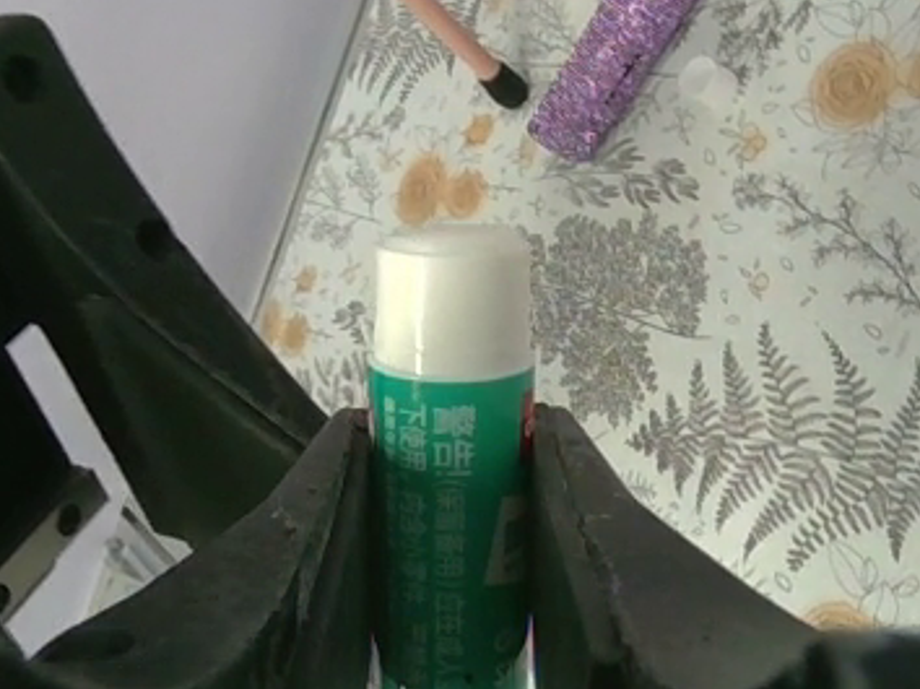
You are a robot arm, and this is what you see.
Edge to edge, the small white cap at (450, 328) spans 1.7 centimeters.
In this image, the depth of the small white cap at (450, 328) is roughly 12.2 centimeters.
